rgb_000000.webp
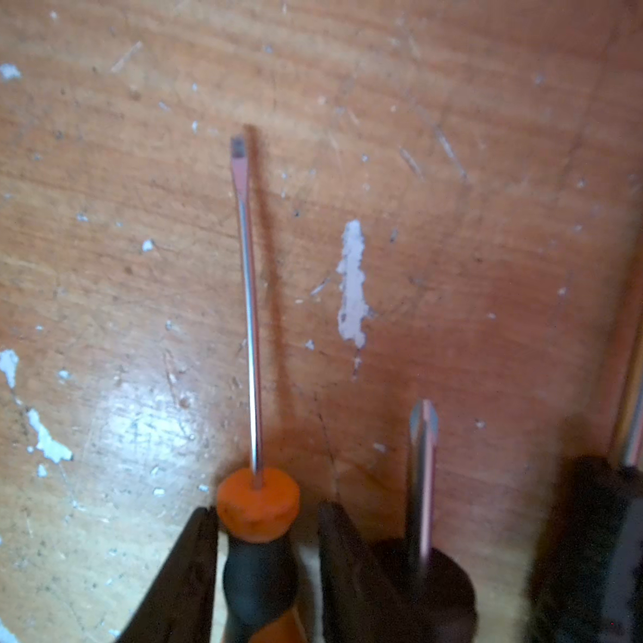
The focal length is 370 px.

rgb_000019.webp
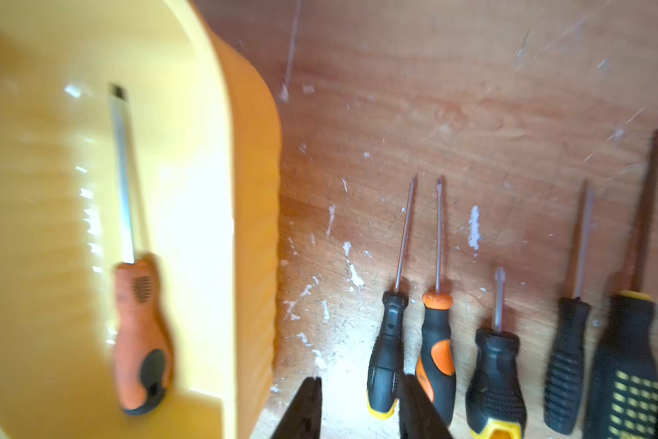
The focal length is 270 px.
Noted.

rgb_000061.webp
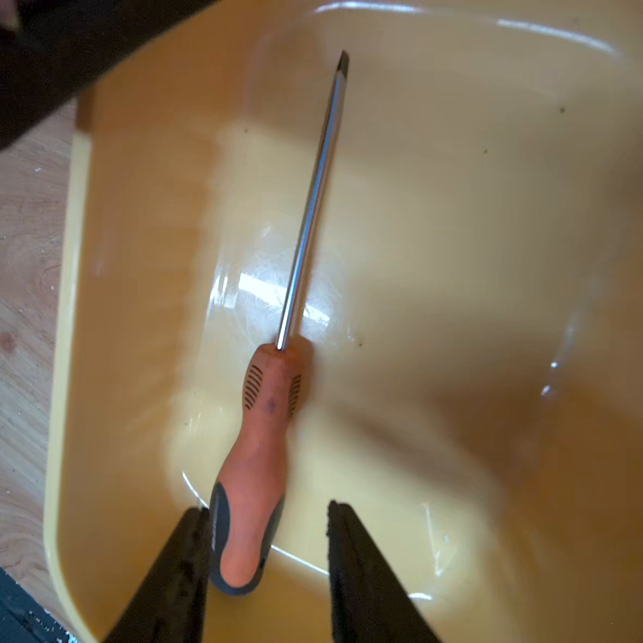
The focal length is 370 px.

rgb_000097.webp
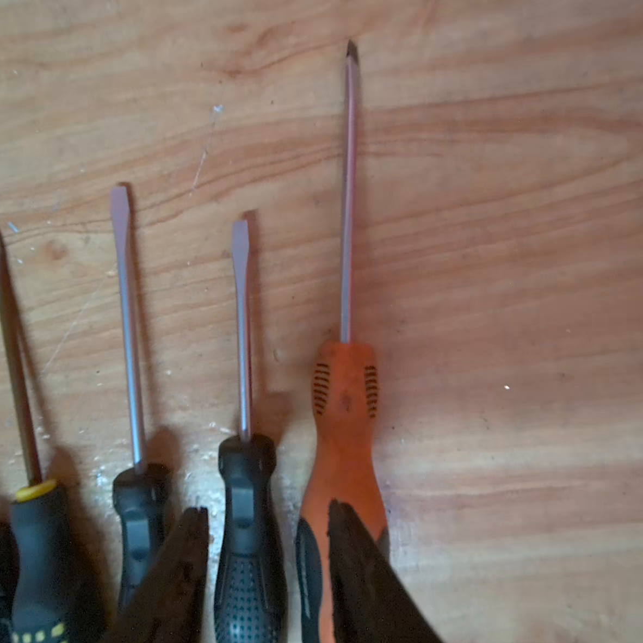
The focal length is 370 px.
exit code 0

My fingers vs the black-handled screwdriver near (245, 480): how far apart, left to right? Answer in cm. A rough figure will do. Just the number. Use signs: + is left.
1

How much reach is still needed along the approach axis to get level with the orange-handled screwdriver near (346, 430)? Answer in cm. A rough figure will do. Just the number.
3

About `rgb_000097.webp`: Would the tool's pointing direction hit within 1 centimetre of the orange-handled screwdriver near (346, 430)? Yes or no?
No

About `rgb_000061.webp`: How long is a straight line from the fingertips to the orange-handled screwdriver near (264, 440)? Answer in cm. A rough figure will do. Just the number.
5

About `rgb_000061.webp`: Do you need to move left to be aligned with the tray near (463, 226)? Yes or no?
No

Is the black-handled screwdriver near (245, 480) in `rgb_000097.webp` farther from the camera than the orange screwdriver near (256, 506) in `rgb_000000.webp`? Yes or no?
Yes

